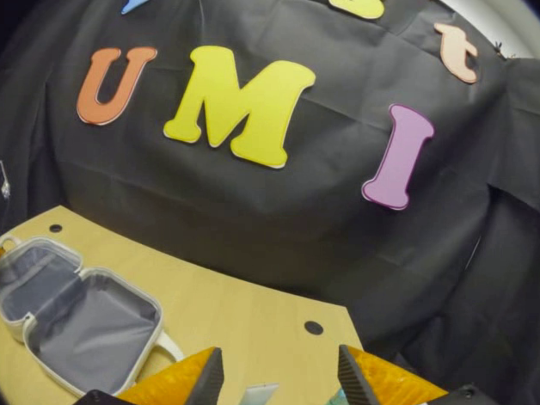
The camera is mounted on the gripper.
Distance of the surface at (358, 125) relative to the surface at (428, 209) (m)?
About 0.375 m apart.

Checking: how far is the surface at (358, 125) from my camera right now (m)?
Roughly 0.683 m.

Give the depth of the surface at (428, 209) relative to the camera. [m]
0.756 m.

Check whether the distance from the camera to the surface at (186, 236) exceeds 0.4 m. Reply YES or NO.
YES.

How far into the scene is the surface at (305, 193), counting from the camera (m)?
0.718 m or so.

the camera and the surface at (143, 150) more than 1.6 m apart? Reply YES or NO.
NO.

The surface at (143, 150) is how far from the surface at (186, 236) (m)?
It's about 0.315 m.

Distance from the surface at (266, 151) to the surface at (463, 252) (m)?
About 0.816 m, straight-line.

